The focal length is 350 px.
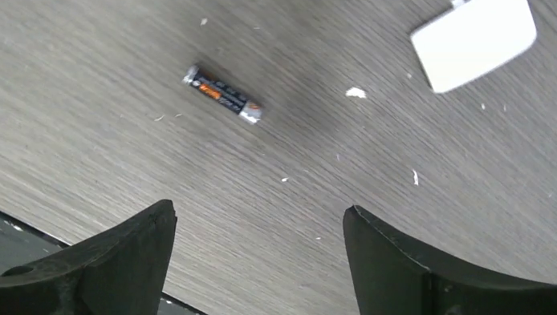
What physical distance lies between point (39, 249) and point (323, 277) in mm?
194

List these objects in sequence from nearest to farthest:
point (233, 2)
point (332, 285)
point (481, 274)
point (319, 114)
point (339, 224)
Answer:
point (481, 274) < point (233, 2) < point (319, 114) < point (339, 224) < point (332, 285)

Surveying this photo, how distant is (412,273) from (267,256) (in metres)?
0.162

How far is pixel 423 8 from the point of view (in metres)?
0.163

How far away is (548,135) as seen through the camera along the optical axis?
0.194 meters

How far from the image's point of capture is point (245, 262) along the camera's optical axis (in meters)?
0.233

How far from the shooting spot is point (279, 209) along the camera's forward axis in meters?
0.214

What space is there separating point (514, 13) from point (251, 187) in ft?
0.506

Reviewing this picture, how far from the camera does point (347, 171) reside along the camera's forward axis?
0.202m

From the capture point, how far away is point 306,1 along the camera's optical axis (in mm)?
161

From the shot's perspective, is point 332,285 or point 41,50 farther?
point 332,285

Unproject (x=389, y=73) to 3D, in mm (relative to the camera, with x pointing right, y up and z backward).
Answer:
(55, 42, -177)

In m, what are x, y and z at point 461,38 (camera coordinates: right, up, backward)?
(0.085, 0.055, -0.165)

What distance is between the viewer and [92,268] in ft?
0.244

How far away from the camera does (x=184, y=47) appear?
0.169m

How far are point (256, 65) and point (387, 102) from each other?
0.231ft

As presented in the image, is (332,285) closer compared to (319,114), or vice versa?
(319,114)

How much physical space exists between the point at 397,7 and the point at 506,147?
0.102 meters

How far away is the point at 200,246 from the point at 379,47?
16.0cm

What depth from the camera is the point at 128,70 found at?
0.567 feet

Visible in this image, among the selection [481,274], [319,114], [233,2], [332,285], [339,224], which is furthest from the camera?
[332,285]

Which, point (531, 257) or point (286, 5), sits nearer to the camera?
point (286, 5)

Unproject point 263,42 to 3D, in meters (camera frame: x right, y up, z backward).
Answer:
(-0.007, 0.056, -0.168)
